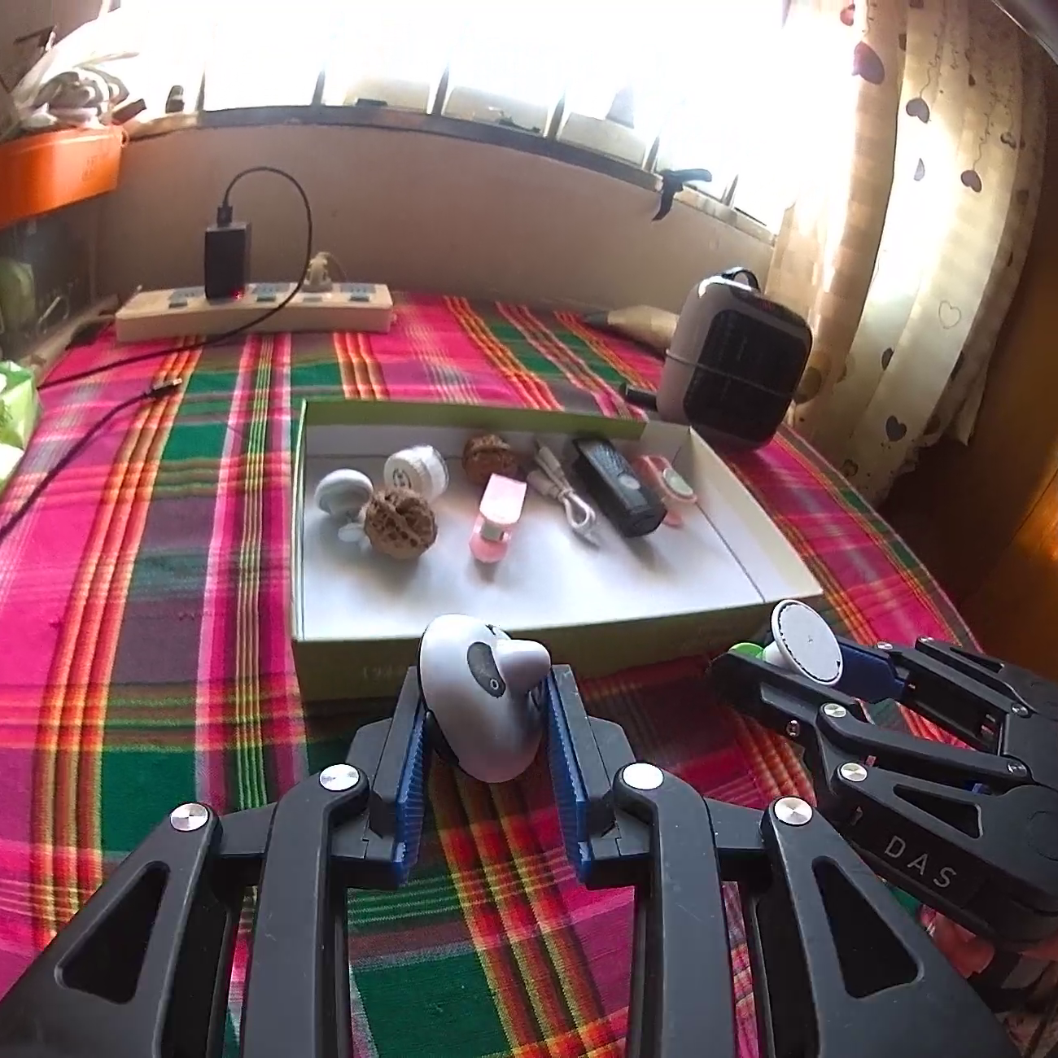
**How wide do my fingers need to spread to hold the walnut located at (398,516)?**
Roughly 29 millimetres

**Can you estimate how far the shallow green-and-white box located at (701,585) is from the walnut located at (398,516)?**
Roughly 160 millimetres

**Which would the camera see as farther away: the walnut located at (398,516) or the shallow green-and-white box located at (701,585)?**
The shallow green-and-white box

